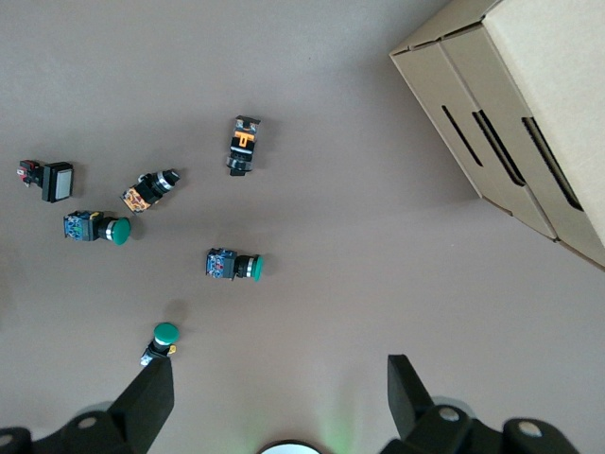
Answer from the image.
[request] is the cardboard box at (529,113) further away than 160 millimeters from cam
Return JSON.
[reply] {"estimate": true}
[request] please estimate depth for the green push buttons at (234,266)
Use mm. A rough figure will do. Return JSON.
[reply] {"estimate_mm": 532}
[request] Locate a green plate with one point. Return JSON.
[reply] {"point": null}
